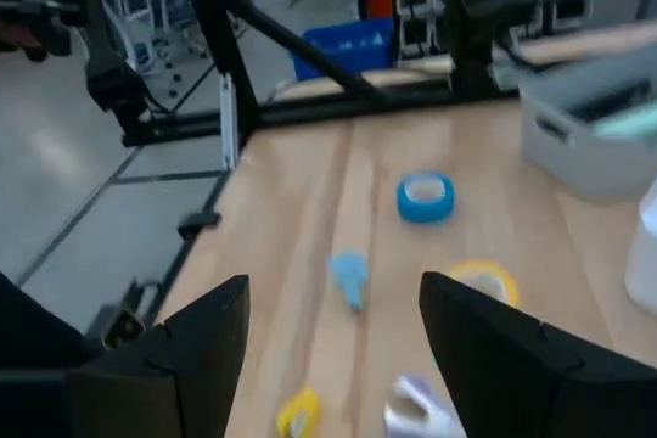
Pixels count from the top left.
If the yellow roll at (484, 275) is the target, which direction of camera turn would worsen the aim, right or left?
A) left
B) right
A
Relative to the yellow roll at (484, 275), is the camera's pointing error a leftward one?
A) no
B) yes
B
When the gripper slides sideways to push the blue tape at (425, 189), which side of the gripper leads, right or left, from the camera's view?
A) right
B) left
A
